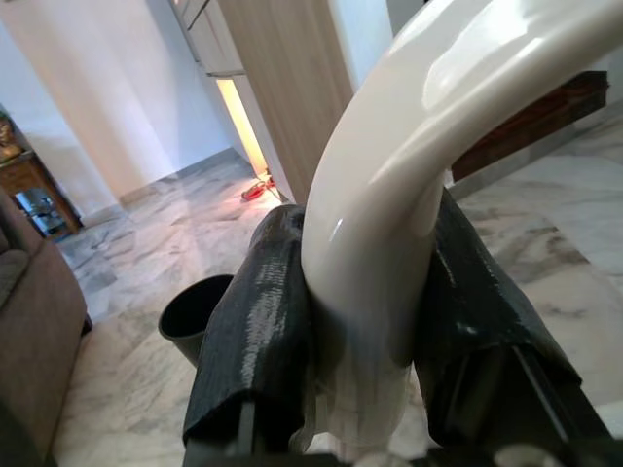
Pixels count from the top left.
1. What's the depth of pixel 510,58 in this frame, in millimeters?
70 millimeters
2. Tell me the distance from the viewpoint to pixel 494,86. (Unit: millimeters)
73 millimeters
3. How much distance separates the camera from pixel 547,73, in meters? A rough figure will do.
0.07 meters
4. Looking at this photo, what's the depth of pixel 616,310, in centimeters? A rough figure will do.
100 centimeters
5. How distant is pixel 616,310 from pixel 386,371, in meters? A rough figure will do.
1.22 meters
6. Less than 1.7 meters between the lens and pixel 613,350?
yes
